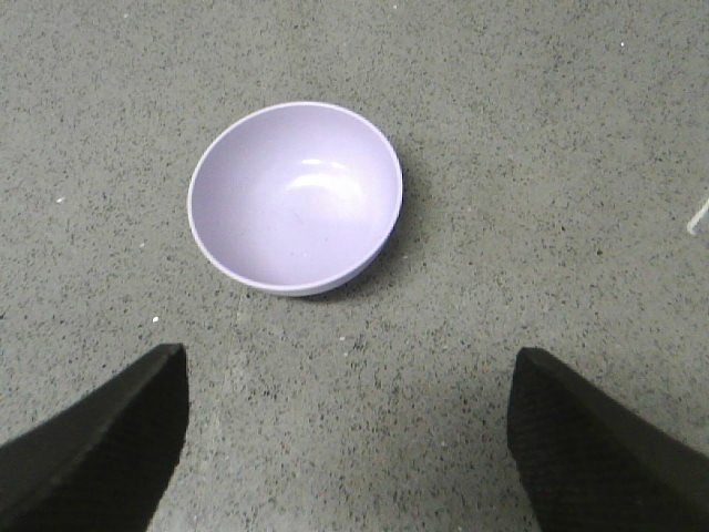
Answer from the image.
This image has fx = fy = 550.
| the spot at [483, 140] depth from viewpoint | 41cm. |
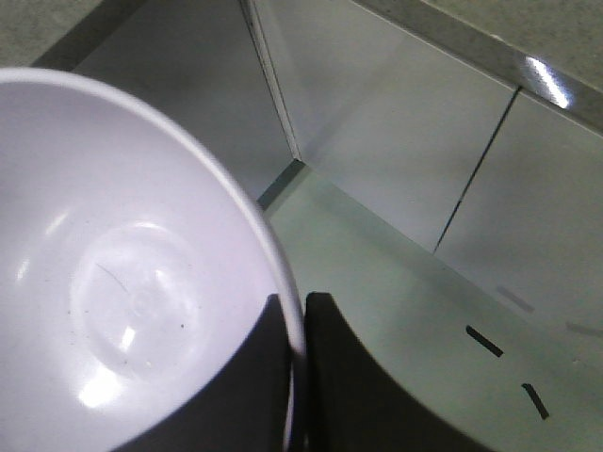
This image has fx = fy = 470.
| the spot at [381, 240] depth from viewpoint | 121cm. |
